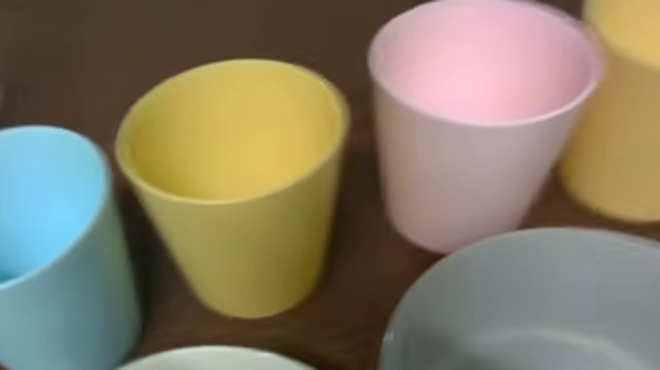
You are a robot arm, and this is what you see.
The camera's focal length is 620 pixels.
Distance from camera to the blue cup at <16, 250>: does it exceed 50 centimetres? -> no
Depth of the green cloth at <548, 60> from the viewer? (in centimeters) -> can't see any green cloth
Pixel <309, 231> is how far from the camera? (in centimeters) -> 21.9
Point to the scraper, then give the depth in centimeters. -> not in this picture
